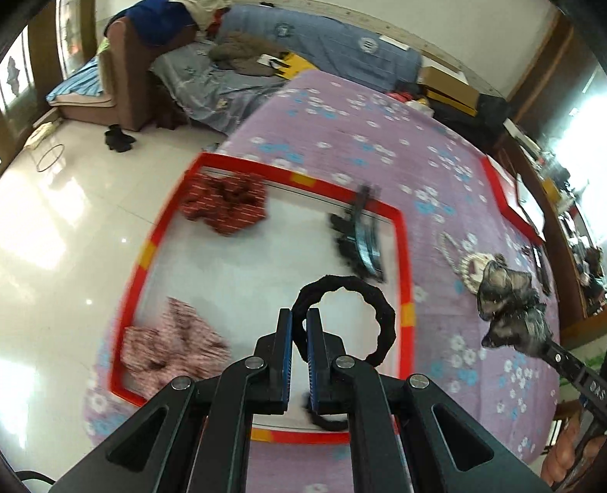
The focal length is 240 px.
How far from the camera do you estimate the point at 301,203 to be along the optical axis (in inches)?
10.89

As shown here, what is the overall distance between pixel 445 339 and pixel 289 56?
1638mm

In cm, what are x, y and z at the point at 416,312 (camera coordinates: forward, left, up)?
(25.7, -13.8, -7.9)

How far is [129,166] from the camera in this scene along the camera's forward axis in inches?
45.45

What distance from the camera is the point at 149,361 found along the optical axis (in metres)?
0.135

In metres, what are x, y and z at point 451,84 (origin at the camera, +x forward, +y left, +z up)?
(0.878, -0.811, 0.893)

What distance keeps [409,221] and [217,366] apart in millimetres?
310

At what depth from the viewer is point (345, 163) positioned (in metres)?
0.352

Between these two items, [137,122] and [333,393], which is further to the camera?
[137,122]

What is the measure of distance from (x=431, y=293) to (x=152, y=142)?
68.79 inches

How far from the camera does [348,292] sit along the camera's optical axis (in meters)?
0.241

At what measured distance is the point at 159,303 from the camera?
7.15 inches

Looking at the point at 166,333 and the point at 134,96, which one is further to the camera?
the point at 134,96

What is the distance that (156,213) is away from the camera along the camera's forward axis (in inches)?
41.54

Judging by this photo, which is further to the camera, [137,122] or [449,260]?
[137,122]

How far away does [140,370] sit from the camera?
129 millimetres

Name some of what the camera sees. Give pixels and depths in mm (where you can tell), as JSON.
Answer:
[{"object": "pink scrunchie", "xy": [170, 344], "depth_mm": 145}, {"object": "black hair tie", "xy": [352, 317]}, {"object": "purple flowered cloth", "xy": [340, 124], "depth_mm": 413}, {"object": "red-rimmed tray", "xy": [406, 266], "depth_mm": 256}, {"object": "dark red scrunchie", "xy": [224, 203], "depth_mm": 219}, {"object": "black hair clip", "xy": [358, 236], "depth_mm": 236}]

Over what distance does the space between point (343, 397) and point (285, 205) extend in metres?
0.226
